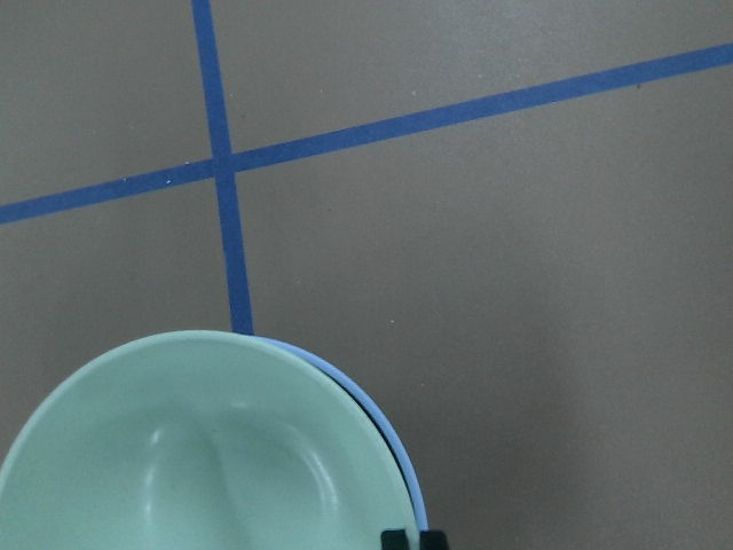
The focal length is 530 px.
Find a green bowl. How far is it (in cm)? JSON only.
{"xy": [199, 440], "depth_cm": 19.8}
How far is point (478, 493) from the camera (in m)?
0.22
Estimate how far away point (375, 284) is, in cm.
24.0
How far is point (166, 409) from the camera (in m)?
0.19
